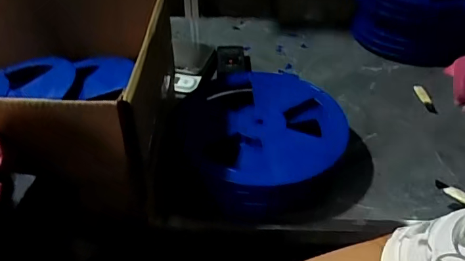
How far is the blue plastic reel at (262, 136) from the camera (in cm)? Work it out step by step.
Endpoints: (175, 135), (349, 135)
True size ≈ 33.3 cm
Apparent size = 349 - 175 = 174 px
Focal length ≈ 430 px
Depth = focal length * true size / apparent size = 430 * 33.3 / 174 = 82.3 cm
